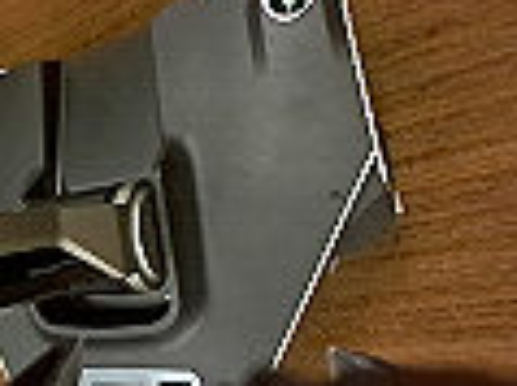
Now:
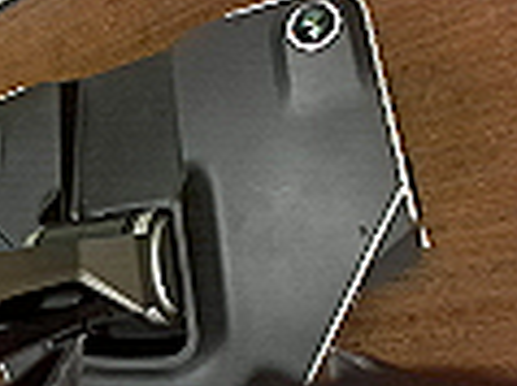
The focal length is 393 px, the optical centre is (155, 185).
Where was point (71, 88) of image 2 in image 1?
[54, 67]
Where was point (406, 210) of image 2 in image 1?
[378, 171]
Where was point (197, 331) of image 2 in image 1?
[179, 298]
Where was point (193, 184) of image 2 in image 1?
[171, 155]
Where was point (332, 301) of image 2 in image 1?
[306, 266]
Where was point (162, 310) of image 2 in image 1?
[145, 278]
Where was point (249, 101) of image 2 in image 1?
[227, 74]
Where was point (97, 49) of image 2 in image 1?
[80, 30]
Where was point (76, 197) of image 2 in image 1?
[59, 172]
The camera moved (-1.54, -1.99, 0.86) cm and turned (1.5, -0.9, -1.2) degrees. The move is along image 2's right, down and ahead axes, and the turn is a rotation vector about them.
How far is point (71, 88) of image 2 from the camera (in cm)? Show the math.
Match in image 1: (54, 67)
Lens distortion: small
Without the rotation = (54, 67) rotated by (-1.5, 0.9, 1.2) degrees = (64, 77)
Shift in y = 77 - 88 = -11 px
Pixels from centre = 77 - 185 = -108 px
Depth = (focal length * move down - pixels from centre * move ahead) / shift = (393 * (-1.99) - (-108) * 0.86) / (-11) = (-782.07 - (-92.88)) / (-11) = -689.19 / (-11) = 62.7 cm
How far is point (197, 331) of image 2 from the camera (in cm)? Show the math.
Match in image 1: (179, 298)
Lens distortion: small
Without the rotation = (179, 298) rotated by (-1.5, 0.9, 1.2) degrees = (183, 310)
Shift in y = 310 - 331 = -21 px
Pixels from centre = 310 - 185 = 125 px
Depth = (focal length * move down - pixels from centre * move ahead) / shift = (393 * (-1.99) - 125 * 0.86) / (-21) = (-782.07 - 107.5) / (-21) = -889.57 / (-21) = 42.4 cm
